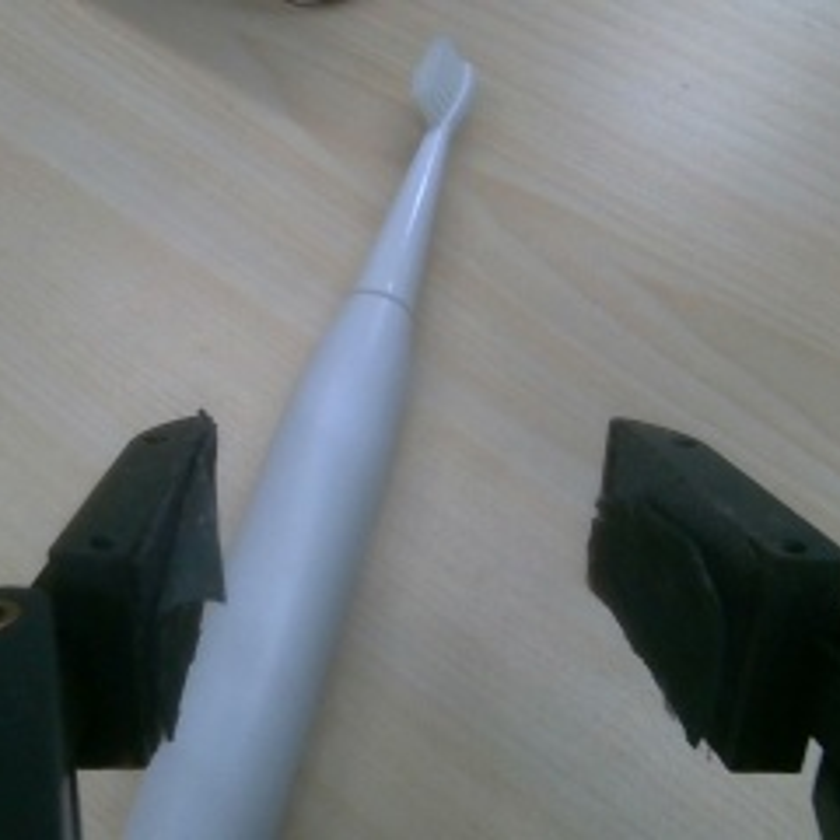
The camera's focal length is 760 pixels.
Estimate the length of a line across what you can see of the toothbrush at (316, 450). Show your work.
Real span ≈ 2.5 cm
Edges: (277, 435), (385, 476)
Span in pixels = √((385 − 277)² + (476 − 435)²) = 116 px
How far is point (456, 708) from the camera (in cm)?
15.5
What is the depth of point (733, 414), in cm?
17.9
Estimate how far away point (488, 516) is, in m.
0.170
